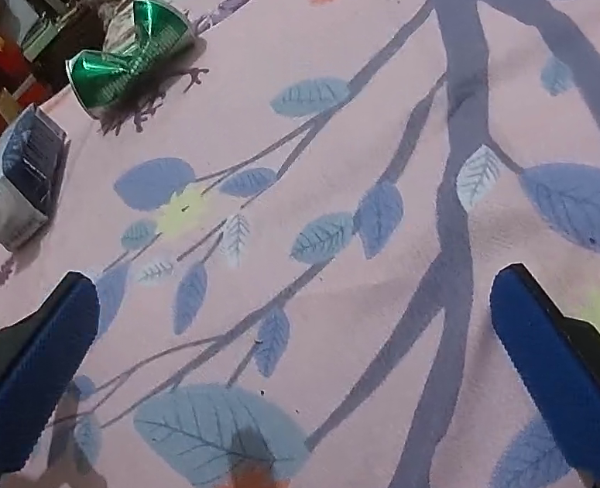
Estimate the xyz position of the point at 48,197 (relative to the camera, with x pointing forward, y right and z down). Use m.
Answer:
(0.302, -0.176, -0.026)

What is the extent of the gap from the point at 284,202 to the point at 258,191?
1.8 cm

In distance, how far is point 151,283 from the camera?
0.661ft

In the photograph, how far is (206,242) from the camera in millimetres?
197

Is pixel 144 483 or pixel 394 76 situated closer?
pixel 144 483

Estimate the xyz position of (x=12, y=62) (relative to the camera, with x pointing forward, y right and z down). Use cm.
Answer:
(174.0, -129.4, -75.1)

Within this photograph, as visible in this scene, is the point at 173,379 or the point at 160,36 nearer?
the point at 173,379

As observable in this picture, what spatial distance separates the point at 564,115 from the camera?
0.446ft

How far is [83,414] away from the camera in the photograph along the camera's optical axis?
0.587ft

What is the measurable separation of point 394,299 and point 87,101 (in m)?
0.288

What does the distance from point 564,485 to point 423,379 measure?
0.157 feet

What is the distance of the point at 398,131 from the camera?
0.174 metres

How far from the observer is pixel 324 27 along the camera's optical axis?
0.826 ft

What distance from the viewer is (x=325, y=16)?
25.9 centimetres

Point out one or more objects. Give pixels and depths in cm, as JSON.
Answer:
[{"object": "carton", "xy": [22, 184], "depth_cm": 28.1}, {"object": "can", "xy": [131, 56], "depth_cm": 31.5}]

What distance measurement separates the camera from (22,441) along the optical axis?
73mm

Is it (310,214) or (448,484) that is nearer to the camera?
(448,484)

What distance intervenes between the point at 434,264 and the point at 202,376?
0.086 m
